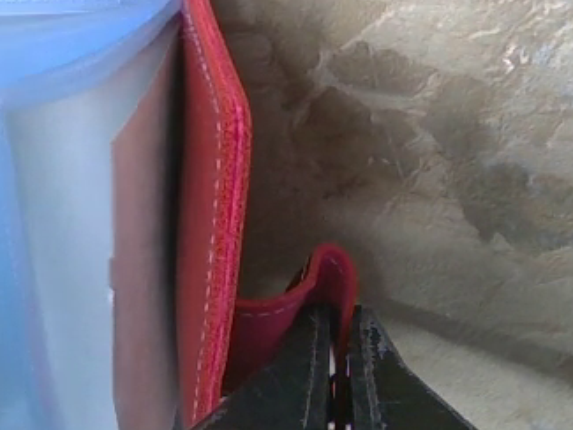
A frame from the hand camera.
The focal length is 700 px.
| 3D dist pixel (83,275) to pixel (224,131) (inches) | 1.6 |
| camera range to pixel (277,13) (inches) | 5.4 |
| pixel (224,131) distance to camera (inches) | 4.2 |
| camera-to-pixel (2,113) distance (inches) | 4.6 |
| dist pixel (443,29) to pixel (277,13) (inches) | 1.4 |
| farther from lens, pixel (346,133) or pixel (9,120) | pixel (346,133) |
